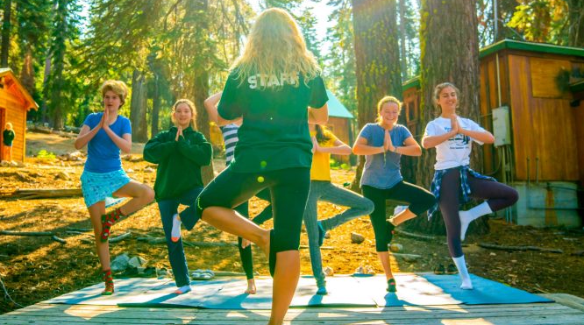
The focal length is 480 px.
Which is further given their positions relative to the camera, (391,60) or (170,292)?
(391,60)

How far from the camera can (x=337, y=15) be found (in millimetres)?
14812

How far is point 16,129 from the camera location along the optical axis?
25957mm

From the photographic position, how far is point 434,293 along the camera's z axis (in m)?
5.09

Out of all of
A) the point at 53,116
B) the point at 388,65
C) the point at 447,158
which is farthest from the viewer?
the point at 53,116

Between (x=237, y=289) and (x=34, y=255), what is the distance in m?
4.32

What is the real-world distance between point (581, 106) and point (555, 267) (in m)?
6.65

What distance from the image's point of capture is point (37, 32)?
106 ft

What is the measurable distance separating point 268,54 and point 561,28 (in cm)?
1994

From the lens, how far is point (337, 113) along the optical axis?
111 ft

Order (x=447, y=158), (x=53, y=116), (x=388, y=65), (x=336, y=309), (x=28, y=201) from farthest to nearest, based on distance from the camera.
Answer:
(x=53, y=116)
(x=28, y=201)
(x=388, y=65)
(x=447, y=158)
(x=336, y=309)

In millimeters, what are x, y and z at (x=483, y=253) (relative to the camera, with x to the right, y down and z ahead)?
(3324, 1579, 8648)

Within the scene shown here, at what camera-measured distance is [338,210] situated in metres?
10.9

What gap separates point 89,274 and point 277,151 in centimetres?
530

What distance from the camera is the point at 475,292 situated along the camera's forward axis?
511cm

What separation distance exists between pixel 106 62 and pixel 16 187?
6.17 metres

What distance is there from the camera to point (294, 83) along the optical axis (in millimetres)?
3265

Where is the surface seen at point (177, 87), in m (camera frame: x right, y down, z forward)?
(-2.93, -1.93, 12.16)

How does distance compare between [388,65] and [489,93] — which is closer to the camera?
[388,65]

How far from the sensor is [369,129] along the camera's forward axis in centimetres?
541

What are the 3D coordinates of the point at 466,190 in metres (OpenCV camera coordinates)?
(1.85, 0.29, 5.25)

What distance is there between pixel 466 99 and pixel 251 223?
6.74m

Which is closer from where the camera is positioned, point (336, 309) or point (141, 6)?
point (336, 309)
